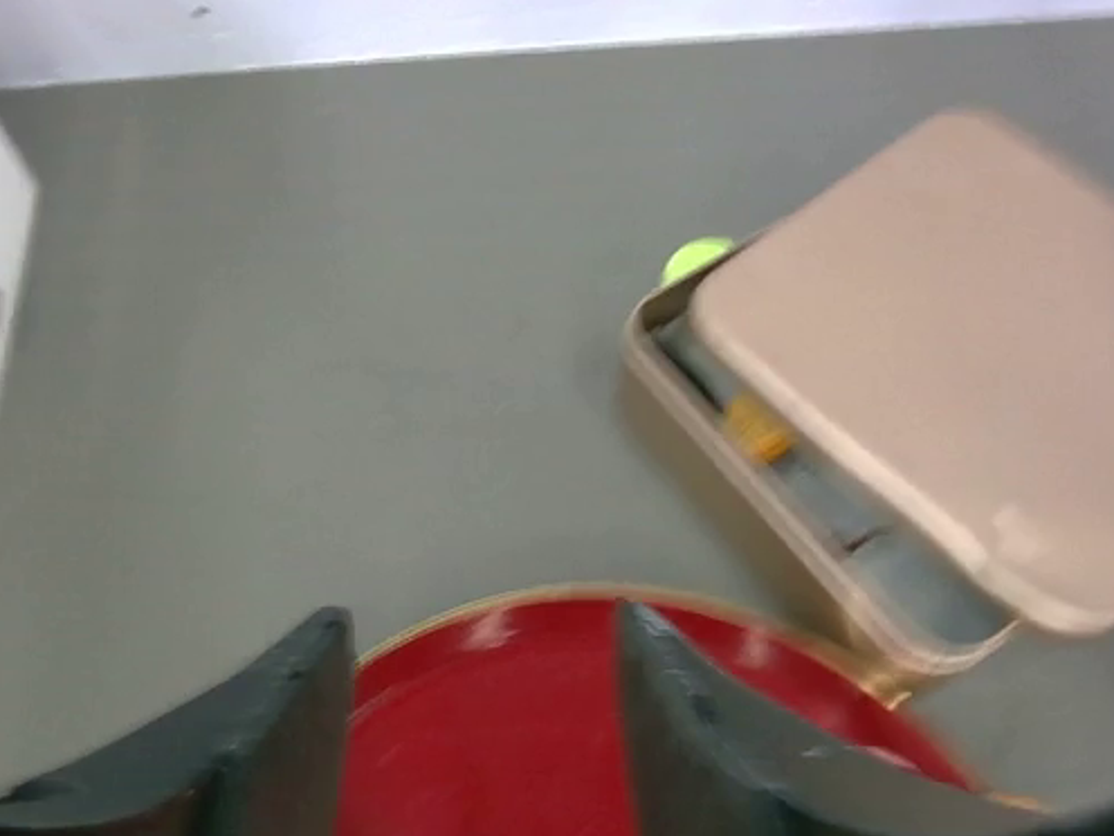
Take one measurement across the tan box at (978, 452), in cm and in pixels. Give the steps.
Actual span ~ 19.4 cm
Endpoints: (818, 197), (1092, 633)
Span in pixels = sqrt((1092 - 818)**2 + (633 - 197)**2) = 515 px
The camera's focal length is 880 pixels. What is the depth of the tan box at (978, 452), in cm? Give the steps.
Distance = focal length * actual span / span in pixels = 880 * 19.4 / 515 = 33.1 cm
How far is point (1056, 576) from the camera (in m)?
0.28
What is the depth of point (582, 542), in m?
0.38
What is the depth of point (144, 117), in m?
0.52
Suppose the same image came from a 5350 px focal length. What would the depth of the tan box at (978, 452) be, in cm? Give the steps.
Distance = focal length * actual span / span in pixels = 5350 * 19.4 / 515 = 201.5 cm
